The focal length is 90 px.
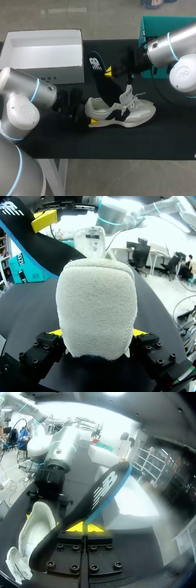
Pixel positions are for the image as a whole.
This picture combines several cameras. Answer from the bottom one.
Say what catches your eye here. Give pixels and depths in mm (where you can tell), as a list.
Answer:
- insole (95,496)
- shoe (36,527): 172 mm

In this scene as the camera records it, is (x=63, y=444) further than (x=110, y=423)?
No

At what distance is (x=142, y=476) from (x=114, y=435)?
2.390 m

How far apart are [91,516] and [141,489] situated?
48.9cm

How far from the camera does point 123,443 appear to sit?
152.58 inches

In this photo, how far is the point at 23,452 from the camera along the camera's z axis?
2083mm

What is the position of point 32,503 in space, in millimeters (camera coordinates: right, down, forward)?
(-190, 39, 195)

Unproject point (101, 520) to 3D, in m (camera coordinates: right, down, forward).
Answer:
(0.016, 0.121, 0.336)

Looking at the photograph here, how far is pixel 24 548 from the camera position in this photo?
0.381 ft

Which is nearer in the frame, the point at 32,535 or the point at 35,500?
the point at 32,535

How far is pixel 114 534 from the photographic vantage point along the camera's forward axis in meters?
0.299

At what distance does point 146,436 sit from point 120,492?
5.270 m

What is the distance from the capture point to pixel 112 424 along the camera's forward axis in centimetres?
331.1

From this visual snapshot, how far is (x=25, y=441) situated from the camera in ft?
3.571

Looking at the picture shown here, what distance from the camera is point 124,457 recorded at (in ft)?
14.095

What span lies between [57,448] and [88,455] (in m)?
0.945

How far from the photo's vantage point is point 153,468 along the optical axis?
3.117 m

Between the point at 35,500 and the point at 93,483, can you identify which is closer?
the point at 35,500
